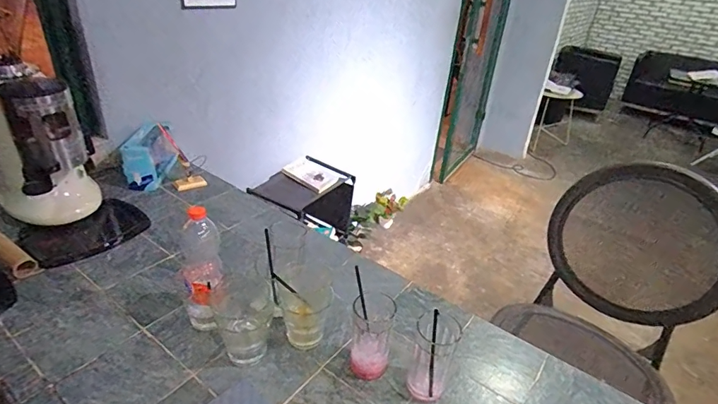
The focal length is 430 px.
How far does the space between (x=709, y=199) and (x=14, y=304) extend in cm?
149.6

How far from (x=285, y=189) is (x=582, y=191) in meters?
1.15

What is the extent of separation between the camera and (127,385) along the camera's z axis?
0.68 m

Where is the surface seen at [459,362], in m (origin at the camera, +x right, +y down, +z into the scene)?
(0.180, 0.287, 0.755)

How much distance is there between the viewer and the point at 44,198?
1.01 m

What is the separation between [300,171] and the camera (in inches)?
74.50

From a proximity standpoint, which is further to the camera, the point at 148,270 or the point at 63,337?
the point at 148,270

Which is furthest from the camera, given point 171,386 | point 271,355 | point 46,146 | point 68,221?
point 68,221

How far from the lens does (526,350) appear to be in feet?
2.65

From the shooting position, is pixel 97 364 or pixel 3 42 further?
pixel 3 42

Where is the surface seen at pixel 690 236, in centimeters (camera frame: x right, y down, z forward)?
(80.1, 8.3, 101.5)

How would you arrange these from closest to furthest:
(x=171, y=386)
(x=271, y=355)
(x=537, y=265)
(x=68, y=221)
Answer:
(x=171, y=386) → (x=271, y=355) → (x=68, y=221) → (x=537, y=265)

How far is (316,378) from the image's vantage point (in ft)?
2.35

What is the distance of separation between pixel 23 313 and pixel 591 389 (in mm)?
1041

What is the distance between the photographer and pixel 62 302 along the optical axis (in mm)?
830

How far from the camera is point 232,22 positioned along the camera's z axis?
1.62 meters

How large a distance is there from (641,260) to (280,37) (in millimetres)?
1580

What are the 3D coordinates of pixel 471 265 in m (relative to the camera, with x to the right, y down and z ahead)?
(0.714, 0.403, 2.697)

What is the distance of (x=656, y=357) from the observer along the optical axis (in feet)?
3.84

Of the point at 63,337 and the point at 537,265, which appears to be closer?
the point at 63,337

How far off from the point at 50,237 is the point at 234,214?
0.42m

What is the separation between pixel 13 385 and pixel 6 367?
35 millimetres

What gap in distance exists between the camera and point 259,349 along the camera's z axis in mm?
722
